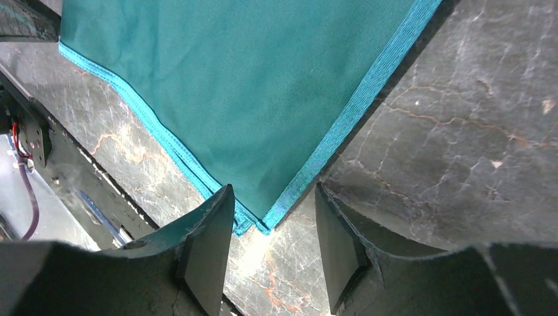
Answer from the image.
fingertip plane to the cloth at pixel (249, 79): 0.052 m
TCP lateral offset to the cloth at pixel (249, 79): 0.014 m to the left
